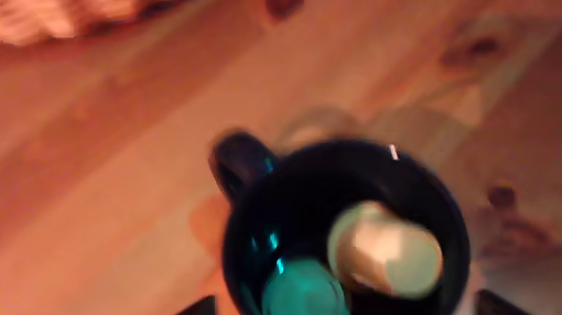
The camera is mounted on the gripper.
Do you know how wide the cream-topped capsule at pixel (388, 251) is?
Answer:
Approximately 2.9 cm
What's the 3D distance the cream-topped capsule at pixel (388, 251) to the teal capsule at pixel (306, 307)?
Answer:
Approximately 4.5 cm
